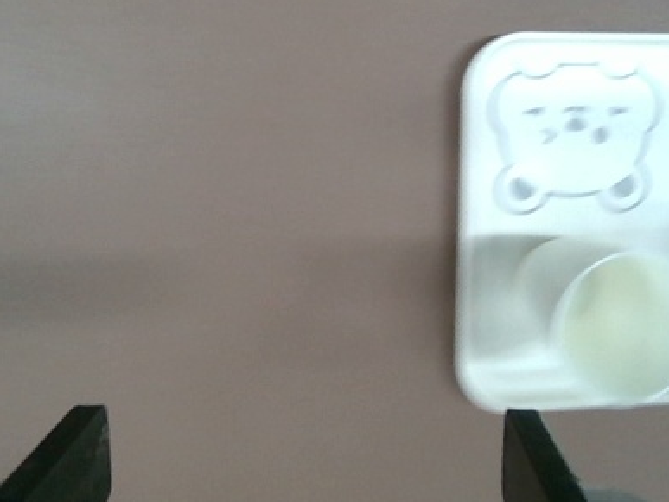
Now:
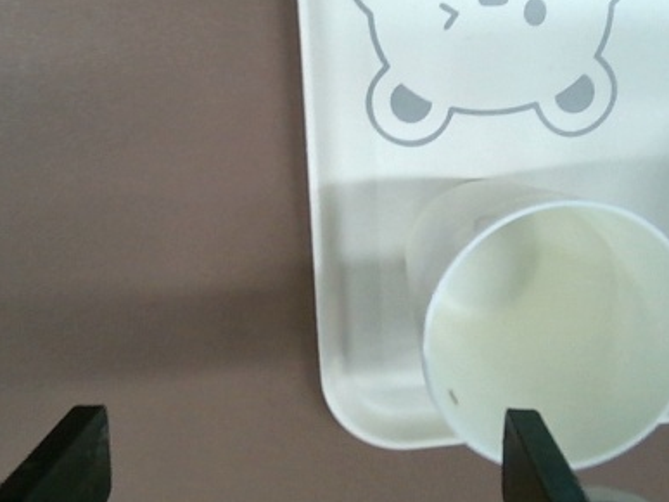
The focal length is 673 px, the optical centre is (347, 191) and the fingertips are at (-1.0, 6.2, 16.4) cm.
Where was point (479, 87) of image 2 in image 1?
[565, 180]
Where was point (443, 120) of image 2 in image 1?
[542, 199]
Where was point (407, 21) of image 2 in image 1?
[522, 138]
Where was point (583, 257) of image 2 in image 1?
[629, 291]
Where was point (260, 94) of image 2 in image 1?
[429, 178]
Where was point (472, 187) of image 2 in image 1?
[559, 243]
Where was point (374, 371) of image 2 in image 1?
[491, 359]
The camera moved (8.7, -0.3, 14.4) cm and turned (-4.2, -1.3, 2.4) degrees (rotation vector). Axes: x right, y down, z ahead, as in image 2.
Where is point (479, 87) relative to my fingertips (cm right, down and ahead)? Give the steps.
In image 1: (565, 180)
Lens distortion: small
Corrected for the turn = (565, 180) rotated by (4.2, 1.3, -2.4) degrees = (581, 121)
Disparity in x = 581 - 479 = 102 px
Pixels from centre = 581 - 347 = 234 px
Depth = (focal length * move right - pixels from centre * move ahead) / disparity = (673 * 8.7 - 234 * 14.4) / 102 = (5855.1 - 3369.6) / 102 = 2485.5 / 102 = 24.4 cm
Right of the camera = (x - centre x) * depth / focal length = (479 - 347) * 24.4 / 673 = 4.8 cm
Down from the camera = (y - centre y) * depth / focal length = (87 - 191) * 24.4 / 673 = -3.8 cm
Offset = (right, down, depth) - fingertips = (4.8, -3.8, 24.4) - (-1.0, 6.2, 16.4) = (5.8, -10.0, 8.0) cm
Is that point where the fingertips would close? no
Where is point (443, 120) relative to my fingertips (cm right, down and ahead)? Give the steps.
In image 1: (542, 199)
Lens distortion: small
Corrected for the turn = (542, 199) rotated by (4.2, 1.3, -2.4) degrees = (558, 141)
Disparity in x = 558 - 443 = 115 px
Pixels from centre = 558 - 347 = 211 px
Depth = (focal length * move right - pixels from centre * move ahead) / disparity = (673 * 8.7 - 211 * 14.4) / 115 = (5855.1 - 3038.4) / 115 = 2816.7 / 115 = 24.5 cm
Right of the camera = (x - centre x) * depth / focal length = (443 - 347) * 24.5 / 673 = 3.5 cm
Down from the camera = (y - centre y) * depth / focal length = (120 - 191) * 24.5 / 673 = -2.6 cm
Offset = (right, down, depth) - fingertips = (3.5, -2.6, 24.5) - (-1.0, 6.2, 16.4) = (4.5, -8.8, 8.1) cm
Is that point where the fingertips would close? no
